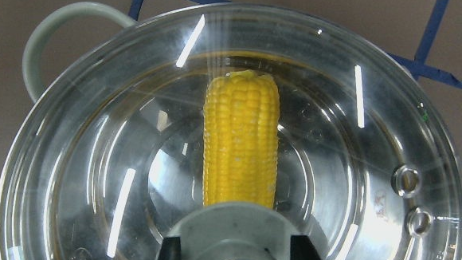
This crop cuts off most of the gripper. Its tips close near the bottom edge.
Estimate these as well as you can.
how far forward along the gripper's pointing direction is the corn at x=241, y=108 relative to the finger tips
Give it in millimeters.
71mm
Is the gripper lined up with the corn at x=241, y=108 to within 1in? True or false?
false
